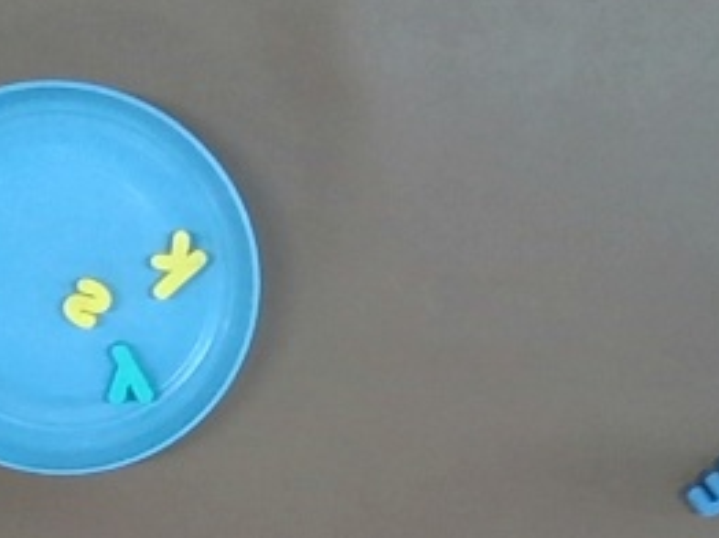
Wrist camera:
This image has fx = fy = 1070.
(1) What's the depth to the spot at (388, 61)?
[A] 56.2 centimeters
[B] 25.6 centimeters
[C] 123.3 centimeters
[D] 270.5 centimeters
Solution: A
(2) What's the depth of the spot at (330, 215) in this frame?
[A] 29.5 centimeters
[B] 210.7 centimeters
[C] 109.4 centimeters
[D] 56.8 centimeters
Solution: D
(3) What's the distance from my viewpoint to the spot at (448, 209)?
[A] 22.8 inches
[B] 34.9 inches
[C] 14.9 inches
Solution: A
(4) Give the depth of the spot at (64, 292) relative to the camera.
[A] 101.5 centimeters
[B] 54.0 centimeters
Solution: B
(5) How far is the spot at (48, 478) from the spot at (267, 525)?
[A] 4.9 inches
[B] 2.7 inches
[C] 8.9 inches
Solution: A
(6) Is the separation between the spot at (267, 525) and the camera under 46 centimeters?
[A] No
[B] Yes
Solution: A
